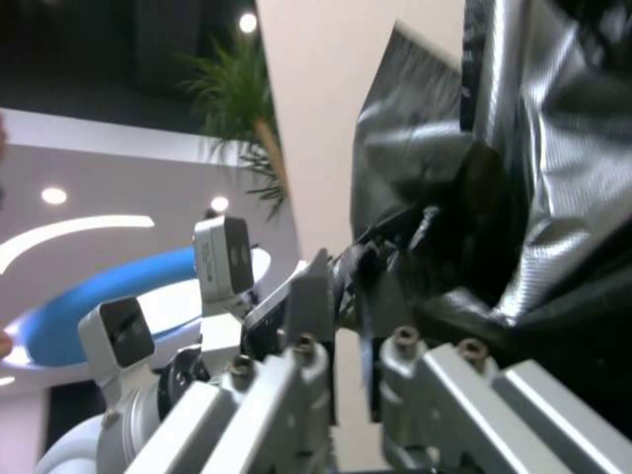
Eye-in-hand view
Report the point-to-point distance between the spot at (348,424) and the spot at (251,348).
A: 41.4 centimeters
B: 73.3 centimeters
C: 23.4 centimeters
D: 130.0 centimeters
A
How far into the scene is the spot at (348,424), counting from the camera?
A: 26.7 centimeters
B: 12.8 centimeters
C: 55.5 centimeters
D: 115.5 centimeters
C
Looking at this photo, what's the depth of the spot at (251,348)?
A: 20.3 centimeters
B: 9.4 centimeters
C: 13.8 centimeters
A
